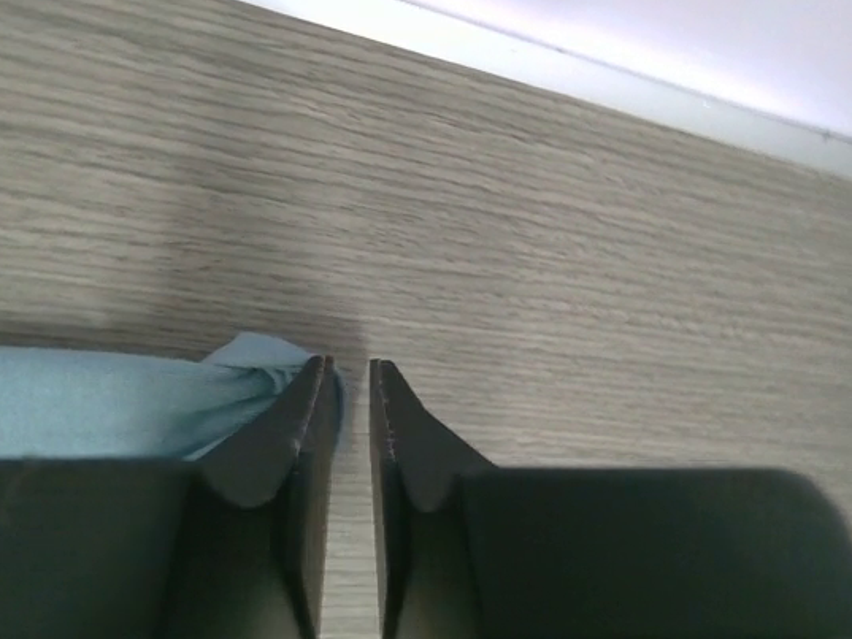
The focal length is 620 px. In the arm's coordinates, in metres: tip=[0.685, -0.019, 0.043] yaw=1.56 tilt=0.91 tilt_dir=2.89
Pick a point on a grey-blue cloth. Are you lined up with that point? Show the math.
Grey-blue cloth: at (249, 368)
Spot straight below the gripper: (334, 364)
Gap right in the image: about -0.022 m
Gap up in the image: about 0.000 m
Image right, in the arm's axes = (cos(yaw), sin(yaw)) = (cos(1.56), sin(1.56)) = (0.011, 1.000)
Image up, in the arm's axes = (-sin(yaw), cos(yaw)) = (-1.000, 0.011)
Move = gap right * image right + gap up * image up = -0.022 * (0.011, 1.000) + 0.000 * (-1.000, 0.011) = (0.000, -0.022) m
Goal = tip + move = (0.685, -0.019) + (0.000, -0.022) = (0.685, -0.041) m
Distance to move = sqrt(0.000^2 + (-0.022)^2) = 0.022 m
Lined up (within 0.02 m)? 0.022 >= 0.02, so no
